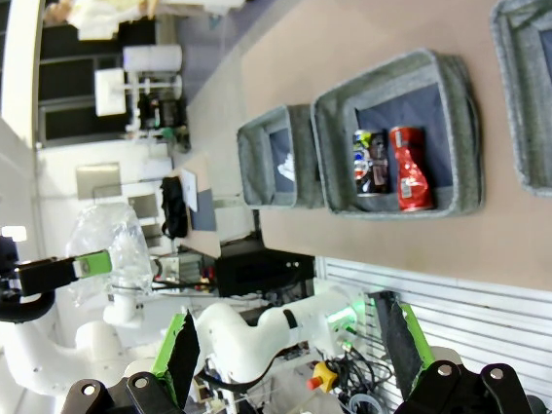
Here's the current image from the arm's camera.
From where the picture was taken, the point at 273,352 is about eighty-two centimetres away.
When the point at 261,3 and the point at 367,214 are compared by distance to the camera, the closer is the point at 367,214.
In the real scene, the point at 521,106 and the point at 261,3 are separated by two hundred eighty-five centimetres, point to point.
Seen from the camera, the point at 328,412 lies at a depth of two hundred thirty-seven centimetres.
